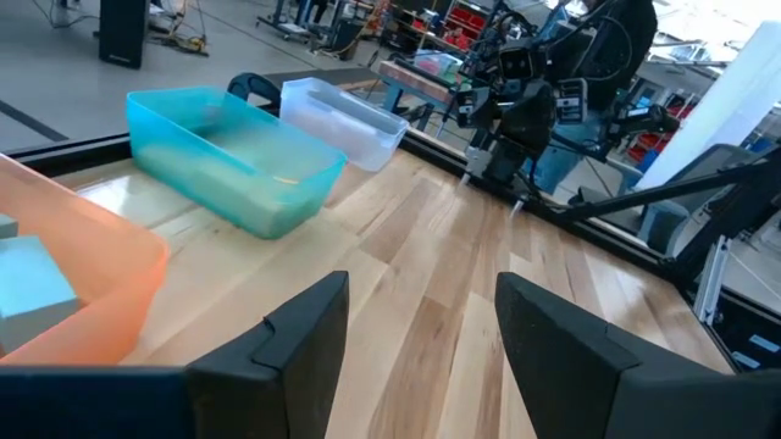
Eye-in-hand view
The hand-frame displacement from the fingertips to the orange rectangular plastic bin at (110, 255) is 17.4 centimetres left, 3.9 centimetres down and 10.9 centimetres forward.
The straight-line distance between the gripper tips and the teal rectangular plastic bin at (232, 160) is 27.5 centimetres.
